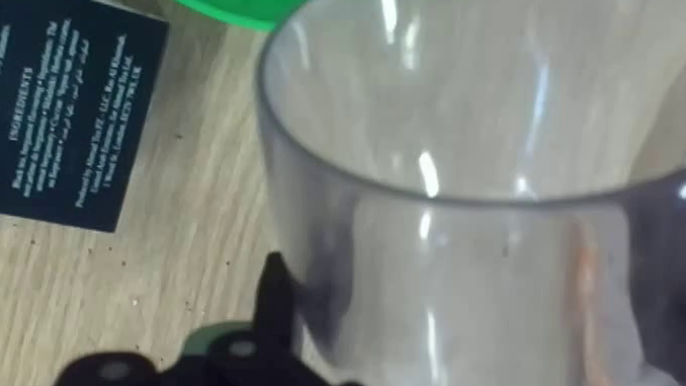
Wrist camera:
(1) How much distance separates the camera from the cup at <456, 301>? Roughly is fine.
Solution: Depth: 11 centimeters.
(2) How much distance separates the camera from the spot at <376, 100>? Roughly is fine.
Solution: Depth: 17 centimeters.
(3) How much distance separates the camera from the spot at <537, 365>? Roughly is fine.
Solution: Depth: 11 centimeters.
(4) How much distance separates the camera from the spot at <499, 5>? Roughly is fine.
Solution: Depth: 17 centimeters.
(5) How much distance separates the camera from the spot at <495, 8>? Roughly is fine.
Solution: Depth: 17 centimeters.
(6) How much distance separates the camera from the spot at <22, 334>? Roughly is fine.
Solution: Depth: 31 centimeters.
